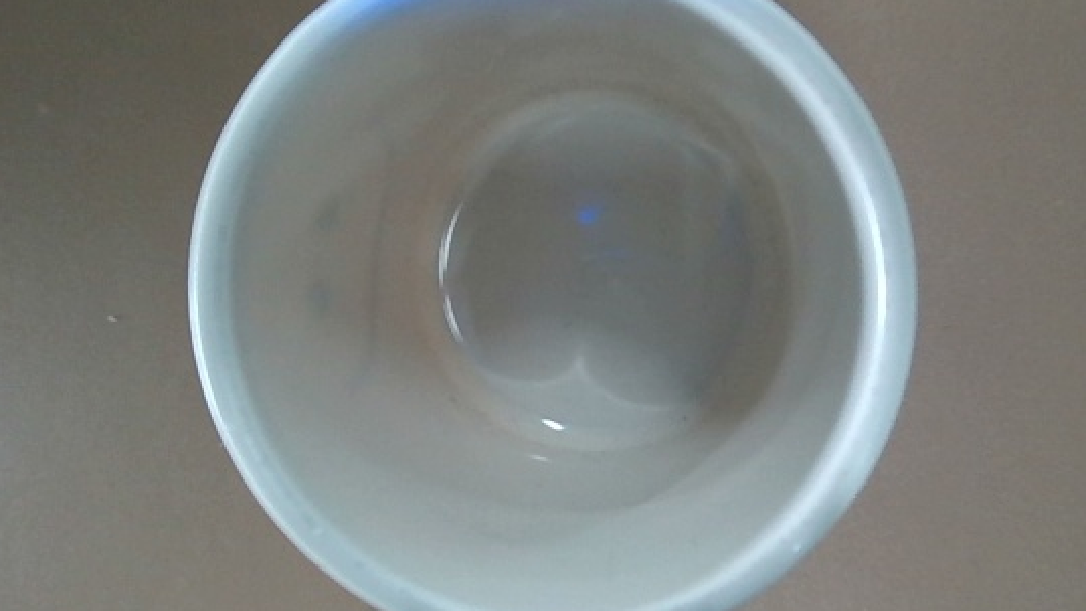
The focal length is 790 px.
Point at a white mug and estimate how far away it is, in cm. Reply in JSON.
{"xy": [553, 276], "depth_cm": 18.8}
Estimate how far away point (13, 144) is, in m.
0.19
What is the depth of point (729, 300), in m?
0.19
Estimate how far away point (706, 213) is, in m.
0.18
